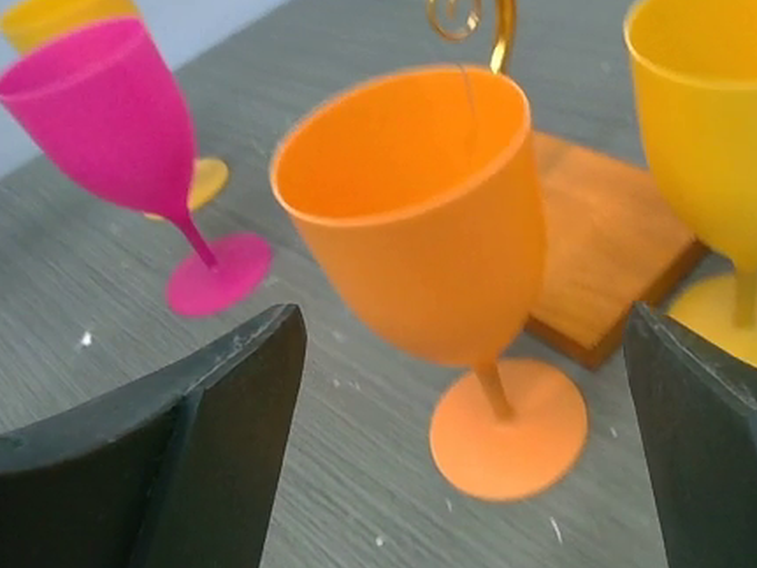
the thin stem located at (494, 398) range from camera: 0.304 metres
the thin stem located at (494, 398) lateral offset from jaws: 0.012 metres to the right
